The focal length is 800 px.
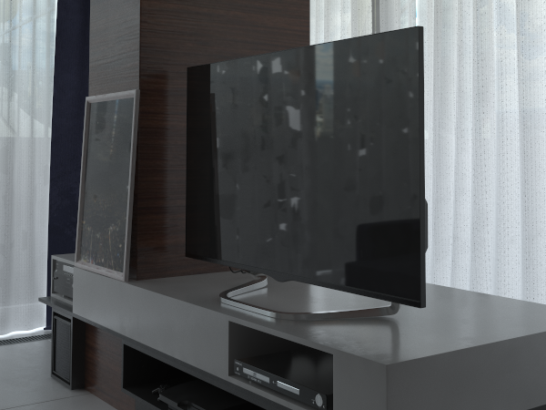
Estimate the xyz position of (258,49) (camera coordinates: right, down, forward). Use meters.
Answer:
(-0.06, -0.64, 3.27)

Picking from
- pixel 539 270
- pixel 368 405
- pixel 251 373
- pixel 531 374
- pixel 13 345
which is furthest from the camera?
pixel 13 345

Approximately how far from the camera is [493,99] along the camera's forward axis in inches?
139

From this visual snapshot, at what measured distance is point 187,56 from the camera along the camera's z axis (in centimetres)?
309

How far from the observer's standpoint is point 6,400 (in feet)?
10.9

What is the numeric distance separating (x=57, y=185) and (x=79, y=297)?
1.36m

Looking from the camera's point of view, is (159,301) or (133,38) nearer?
(159,301)

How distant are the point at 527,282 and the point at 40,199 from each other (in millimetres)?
2662

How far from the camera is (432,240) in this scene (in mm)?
3798

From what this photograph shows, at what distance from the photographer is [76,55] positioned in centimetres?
457

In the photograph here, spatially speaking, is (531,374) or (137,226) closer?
(531,374)

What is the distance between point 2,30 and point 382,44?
290 centimetres

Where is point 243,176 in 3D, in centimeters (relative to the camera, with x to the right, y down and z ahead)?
(-10, -10, 268)

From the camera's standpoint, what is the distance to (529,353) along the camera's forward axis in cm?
210

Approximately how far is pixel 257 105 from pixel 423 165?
0.77m

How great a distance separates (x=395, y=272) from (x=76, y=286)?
171 cm

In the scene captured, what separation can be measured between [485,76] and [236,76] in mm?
1356

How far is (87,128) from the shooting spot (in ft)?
11.1

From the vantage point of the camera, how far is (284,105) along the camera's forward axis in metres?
2.47

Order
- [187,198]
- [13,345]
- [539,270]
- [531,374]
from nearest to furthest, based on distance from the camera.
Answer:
[531,374]
[187,198]
[539,270]
[13,345]

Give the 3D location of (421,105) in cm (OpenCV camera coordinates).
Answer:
(37, -25, 199)

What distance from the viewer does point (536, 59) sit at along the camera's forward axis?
10.8 ft
